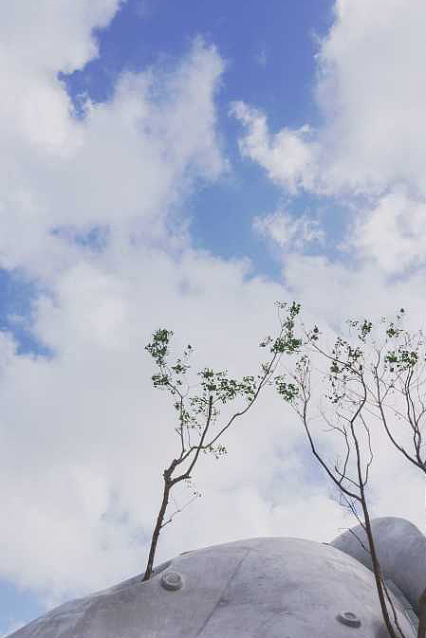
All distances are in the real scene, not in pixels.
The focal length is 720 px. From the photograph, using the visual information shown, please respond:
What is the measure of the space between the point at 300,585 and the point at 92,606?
300cm

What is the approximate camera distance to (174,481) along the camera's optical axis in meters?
13.9

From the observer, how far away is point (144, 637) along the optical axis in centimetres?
954

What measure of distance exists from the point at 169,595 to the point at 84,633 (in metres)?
1.37

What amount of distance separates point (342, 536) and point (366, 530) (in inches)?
151

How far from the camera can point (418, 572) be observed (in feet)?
37.1

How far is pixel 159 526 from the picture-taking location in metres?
12.7

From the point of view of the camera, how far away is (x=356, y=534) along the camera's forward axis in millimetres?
13918

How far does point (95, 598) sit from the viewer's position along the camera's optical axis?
10407 millimetres

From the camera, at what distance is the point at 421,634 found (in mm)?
9132

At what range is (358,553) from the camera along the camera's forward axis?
1345cm

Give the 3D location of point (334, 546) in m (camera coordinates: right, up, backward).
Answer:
(2.46, -4.65, -14.25)

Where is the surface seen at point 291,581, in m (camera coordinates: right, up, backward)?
(1.15, -3.85, -10.22)

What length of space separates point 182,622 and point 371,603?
9.35ft

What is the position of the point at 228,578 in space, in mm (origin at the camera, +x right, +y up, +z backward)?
(228, -3933, -10547)

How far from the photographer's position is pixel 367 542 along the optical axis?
13.4 meters
